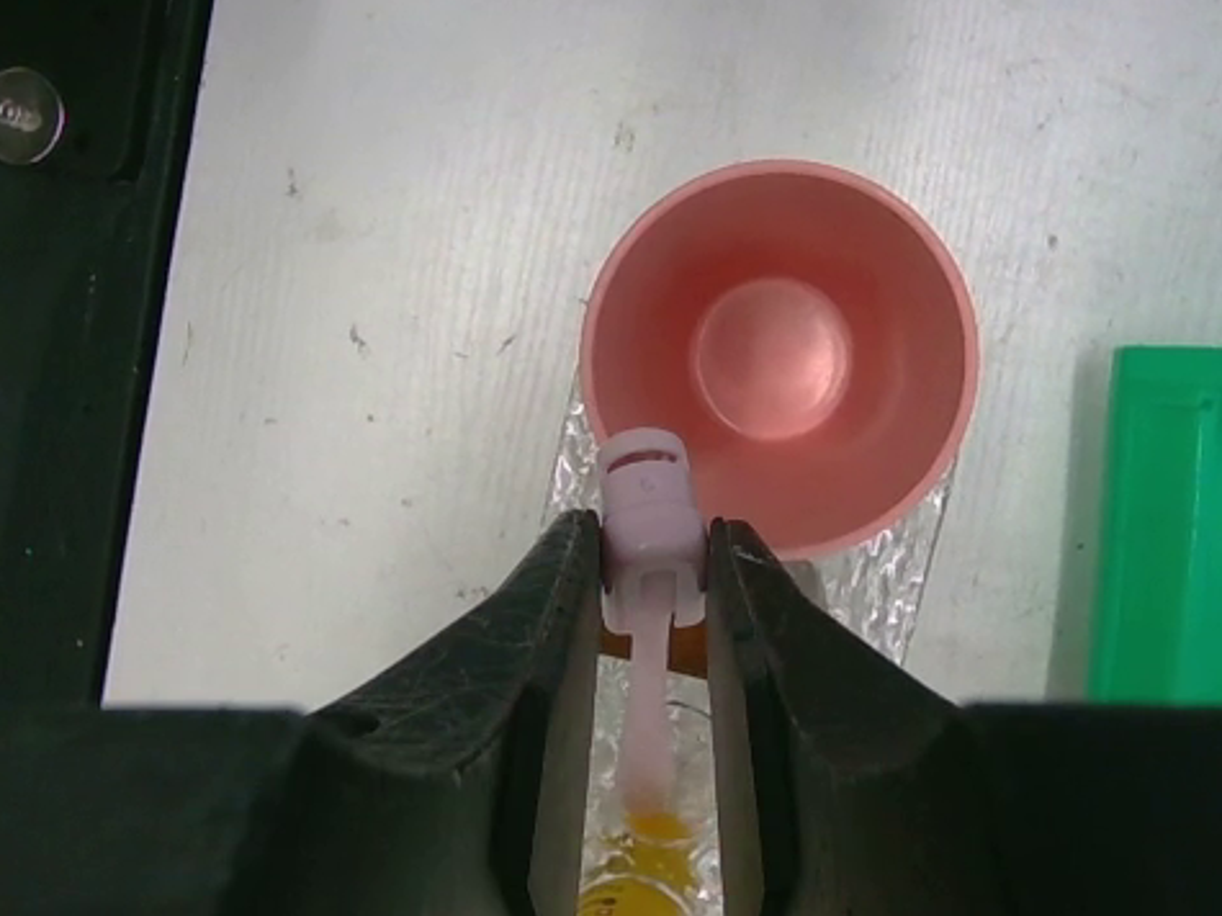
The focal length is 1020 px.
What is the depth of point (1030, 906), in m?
0.030
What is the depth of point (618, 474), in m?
0.154
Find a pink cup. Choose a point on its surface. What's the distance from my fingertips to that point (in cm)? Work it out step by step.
Where the fingertips would meet: pixel (651, 546), depth ≈ 14.9 cm
Pink cup: pixel (783, 317), depth ≈ 30.1 cm
Forward = object depth − fingertip depth = 30.1 − 14.9 = 15.2 cm
Right of the fingertips ≈ 3.6 cm
Down from the fingertips ≈ -4.9 cm
Straight-line distance = √(forward² + right² + down²) = √(15.2² + 3.6² + (-4.9)²) = 16.4 cm
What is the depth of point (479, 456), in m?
0.318
